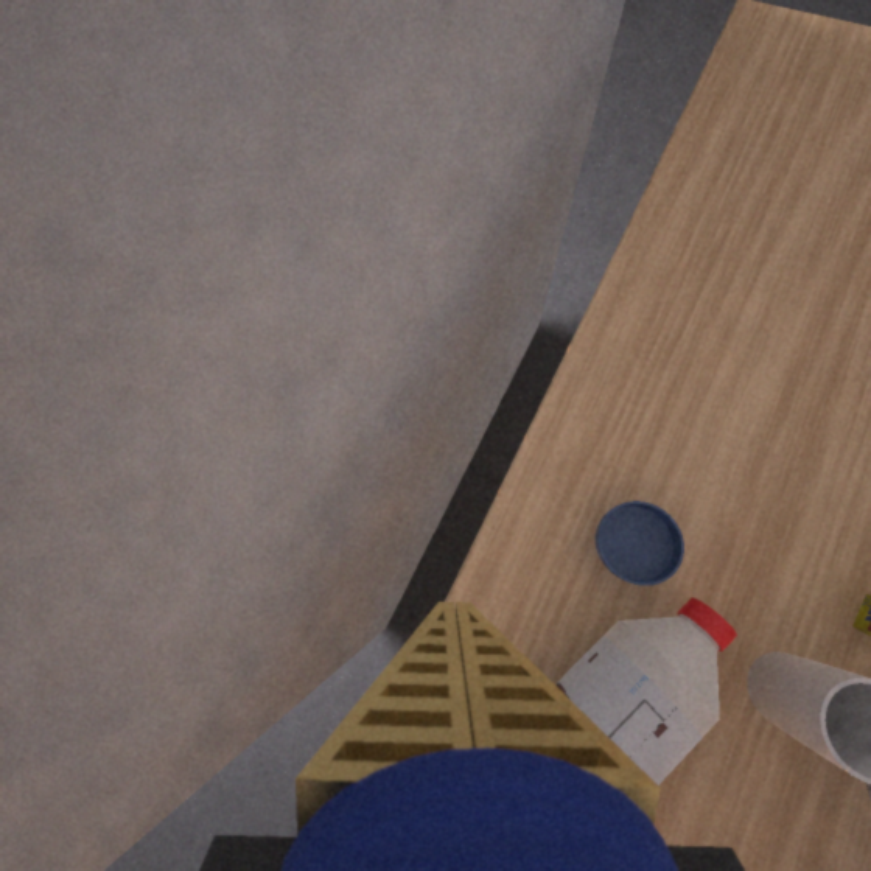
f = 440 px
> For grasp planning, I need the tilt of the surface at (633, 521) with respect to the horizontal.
About 0°.
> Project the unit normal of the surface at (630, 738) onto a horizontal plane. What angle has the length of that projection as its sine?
About 4°.
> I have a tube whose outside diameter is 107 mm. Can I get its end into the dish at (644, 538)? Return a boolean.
False
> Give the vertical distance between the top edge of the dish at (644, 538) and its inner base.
About 12 mm.
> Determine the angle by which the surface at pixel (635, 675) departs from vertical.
About 56°.
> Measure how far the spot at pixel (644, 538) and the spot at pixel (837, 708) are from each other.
About 144 mm.
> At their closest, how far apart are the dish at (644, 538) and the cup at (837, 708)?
About 76 mm.
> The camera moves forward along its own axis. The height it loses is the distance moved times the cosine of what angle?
About 15°.
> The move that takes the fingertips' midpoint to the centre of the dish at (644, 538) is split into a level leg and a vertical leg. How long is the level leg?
About 124 mm.
